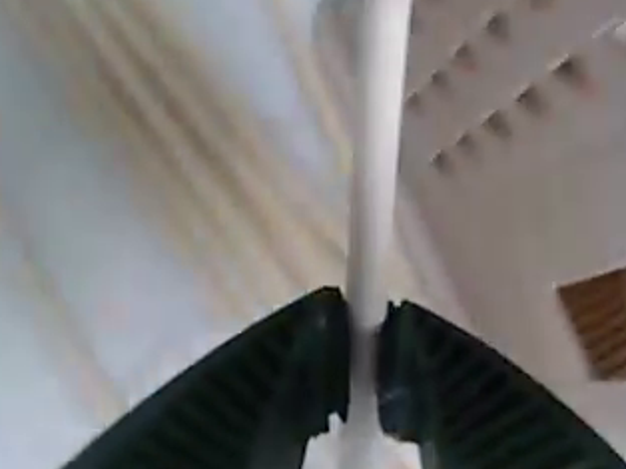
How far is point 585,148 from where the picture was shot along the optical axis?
163 mm

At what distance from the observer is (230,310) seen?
23.6 cm

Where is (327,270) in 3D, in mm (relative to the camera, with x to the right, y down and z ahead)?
(4, 10, 245)

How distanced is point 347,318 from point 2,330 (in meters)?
0.118

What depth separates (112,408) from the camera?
0.743ft

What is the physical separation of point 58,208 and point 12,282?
20 millimetres

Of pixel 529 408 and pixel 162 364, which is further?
pixel 162 364

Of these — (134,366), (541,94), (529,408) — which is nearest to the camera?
(529,408)

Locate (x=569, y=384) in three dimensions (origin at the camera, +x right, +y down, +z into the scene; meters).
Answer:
(0.060, 0.035, 0.210)

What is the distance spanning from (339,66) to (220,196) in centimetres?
5.0

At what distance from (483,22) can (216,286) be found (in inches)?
3.96

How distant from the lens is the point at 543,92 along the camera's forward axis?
168mm

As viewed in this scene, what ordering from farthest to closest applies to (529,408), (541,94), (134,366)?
(134,366)
(541,94)
(529,408)

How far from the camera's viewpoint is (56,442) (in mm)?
223

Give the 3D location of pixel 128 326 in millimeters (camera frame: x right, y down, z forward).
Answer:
(-45, 22, 230)

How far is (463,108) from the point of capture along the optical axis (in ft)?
0.654

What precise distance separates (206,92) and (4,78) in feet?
0.161

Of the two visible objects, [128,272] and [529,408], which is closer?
[529,408]

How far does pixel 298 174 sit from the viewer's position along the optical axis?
0.810ft

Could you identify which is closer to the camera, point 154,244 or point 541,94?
point 541,94

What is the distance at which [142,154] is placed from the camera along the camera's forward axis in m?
0.236

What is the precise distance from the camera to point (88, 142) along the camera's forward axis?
0.766ft

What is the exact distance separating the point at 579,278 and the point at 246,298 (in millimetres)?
90
